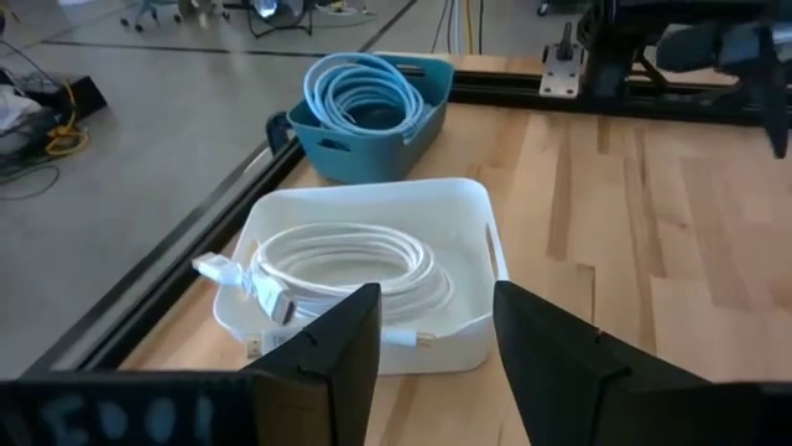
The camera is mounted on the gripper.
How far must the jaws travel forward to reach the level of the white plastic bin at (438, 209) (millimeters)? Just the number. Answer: 235
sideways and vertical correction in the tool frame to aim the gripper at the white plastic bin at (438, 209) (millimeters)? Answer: right by 22, down by 49
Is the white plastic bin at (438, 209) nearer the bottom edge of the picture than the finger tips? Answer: no
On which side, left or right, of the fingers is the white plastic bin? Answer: right
